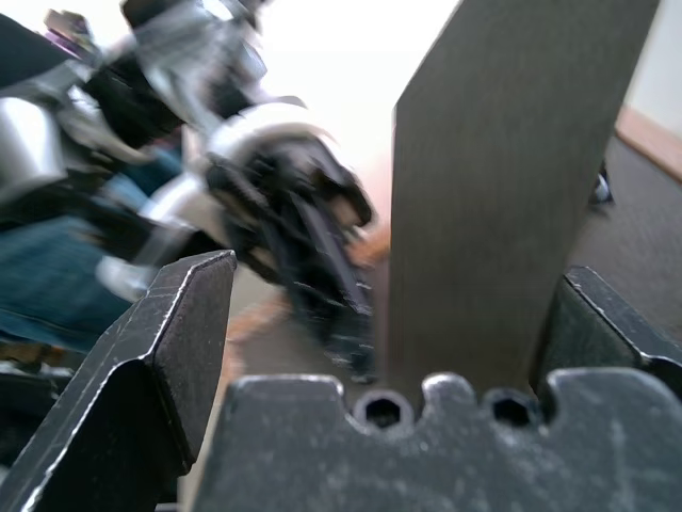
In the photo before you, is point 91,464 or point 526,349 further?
point 526,349

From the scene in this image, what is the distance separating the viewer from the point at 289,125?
0.156m

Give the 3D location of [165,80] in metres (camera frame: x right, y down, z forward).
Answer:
(-0.073, -0.075, 0.180)

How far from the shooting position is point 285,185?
0.140m

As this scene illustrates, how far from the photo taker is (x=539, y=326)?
8.3 cm

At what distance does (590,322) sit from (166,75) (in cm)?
18.2

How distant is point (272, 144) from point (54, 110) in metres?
0.159

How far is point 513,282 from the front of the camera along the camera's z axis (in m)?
0.084

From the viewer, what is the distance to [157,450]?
6.4 cm

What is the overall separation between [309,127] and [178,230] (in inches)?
2.54

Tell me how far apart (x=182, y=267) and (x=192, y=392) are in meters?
0.024

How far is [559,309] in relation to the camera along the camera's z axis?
3.17 inches

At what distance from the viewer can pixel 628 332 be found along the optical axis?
0.219ft

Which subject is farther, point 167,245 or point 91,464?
point 167,245

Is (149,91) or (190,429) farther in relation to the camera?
(149,91)

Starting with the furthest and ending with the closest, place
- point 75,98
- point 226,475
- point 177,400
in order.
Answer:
point 75,98, point 177,400, point 226,475

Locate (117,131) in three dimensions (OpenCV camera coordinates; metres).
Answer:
(-0.126, -0.071, 0.241)

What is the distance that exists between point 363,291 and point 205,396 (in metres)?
0.053

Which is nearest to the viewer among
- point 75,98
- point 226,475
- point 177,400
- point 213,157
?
point 226,475

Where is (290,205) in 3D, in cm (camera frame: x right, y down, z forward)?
(-1.5, -1.6, 13.6)

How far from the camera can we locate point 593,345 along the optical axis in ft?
0.238

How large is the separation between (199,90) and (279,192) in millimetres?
73

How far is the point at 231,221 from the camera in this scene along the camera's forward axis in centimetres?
15.7
